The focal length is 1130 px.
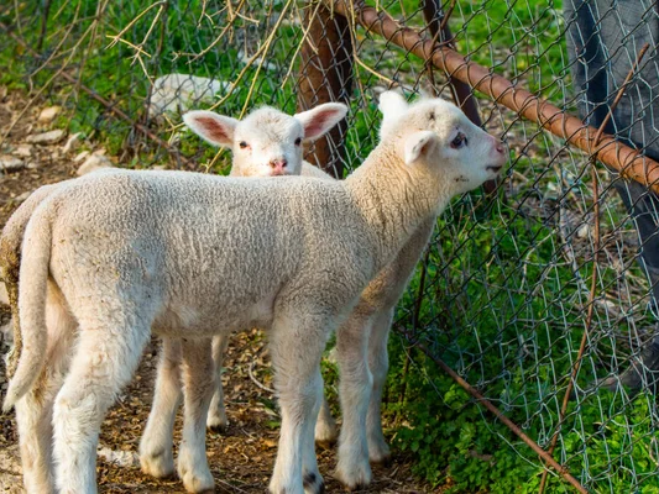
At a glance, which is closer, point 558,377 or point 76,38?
point 558,377

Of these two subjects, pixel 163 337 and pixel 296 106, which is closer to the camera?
pixel 163 337

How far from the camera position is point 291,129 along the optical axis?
17.1 feet

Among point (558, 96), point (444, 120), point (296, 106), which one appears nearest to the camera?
point (444, 120)

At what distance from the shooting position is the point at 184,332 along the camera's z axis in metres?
4.08

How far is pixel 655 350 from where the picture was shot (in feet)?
16.3

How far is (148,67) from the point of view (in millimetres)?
7632

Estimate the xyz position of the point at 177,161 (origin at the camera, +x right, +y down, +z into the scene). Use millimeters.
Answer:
(-904, -511, 6703)

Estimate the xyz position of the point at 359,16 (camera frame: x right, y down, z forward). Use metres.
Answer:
(0.14, -1.07, 5.26)

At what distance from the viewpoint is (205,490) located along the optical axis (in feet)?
14.5

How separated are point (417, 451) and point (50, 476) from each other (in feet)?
5.31

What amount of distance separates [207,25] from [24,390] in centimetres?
423

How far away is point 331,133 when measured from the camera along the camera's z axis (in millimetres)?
5841

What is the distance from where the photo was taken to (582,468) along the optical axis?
14.2ft

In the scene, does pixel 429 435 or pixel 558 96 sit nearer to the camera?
pixel 429 435

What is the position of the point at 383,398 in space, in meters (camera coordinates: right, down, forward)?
(0.26, 0.71, 5.34)

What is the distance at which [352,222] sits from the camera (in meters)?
4.32

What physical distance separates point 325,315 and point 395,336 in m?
1.32

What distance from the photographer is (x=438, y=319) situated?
17.3 ft

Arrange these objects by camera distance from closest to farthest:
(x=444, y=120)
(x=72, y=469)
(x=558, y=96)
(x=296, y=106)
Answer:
(x=72, y=469), (x=444, y=120), (x=296, y=106), (x=558, y=96)

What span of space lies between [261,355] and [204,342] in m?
1.25

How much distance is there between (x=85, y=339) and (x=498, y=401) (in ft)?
6.34

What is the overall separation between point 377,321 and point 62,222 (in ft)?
5.29
